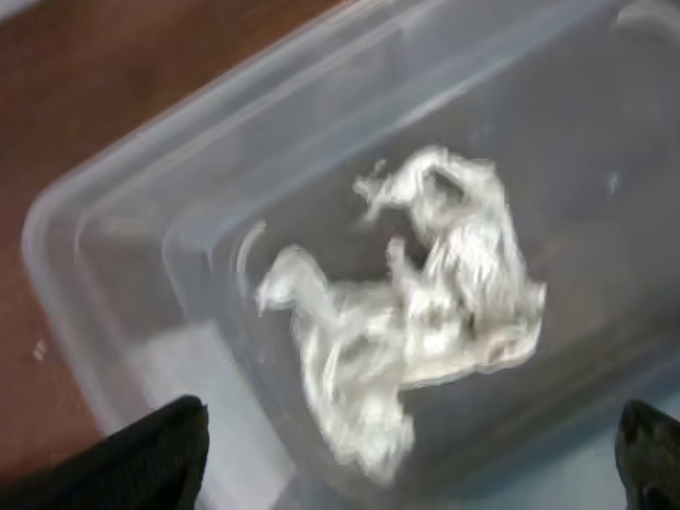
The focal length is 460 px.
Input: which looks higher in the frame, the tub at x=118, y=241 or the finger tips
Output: The tub at x=118, y=241 is higher in the frame.
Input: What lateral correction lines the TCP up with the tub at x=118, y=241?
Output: For the tub at x=118, y=241: 5.9 inches left.
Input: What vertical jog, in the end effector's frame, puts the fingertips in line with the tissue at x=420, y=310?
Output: The gripper should go 1.7 inches down.
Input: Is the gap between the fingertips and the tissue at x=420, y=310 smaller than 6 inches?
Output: Yes.
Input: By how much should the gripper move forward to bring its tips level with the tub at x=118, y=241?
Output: Around 5.5 inches forward.
